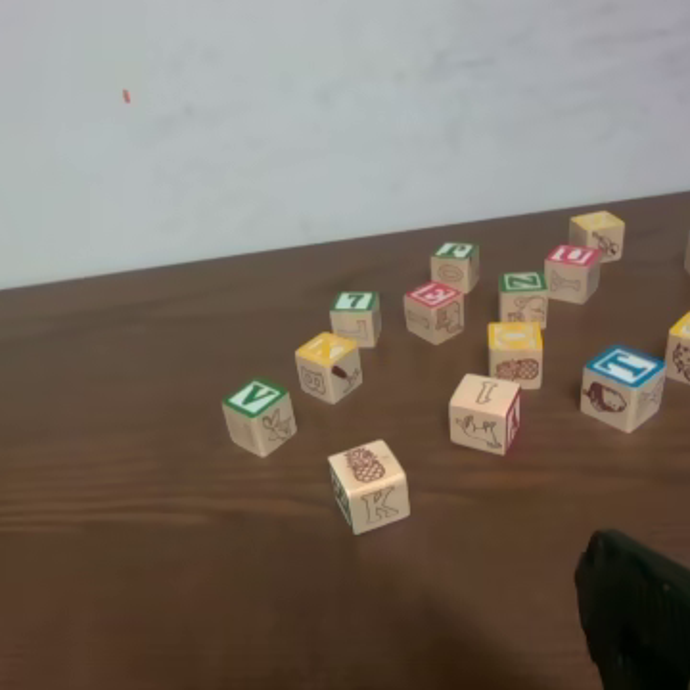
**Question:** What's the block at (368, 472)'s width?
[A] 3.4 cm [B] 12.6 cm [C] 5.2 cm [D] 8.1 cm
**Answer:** [A]

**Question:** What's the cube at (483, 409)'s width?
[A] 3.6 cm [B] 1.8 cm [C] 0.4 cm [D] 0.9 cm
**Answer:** [A]

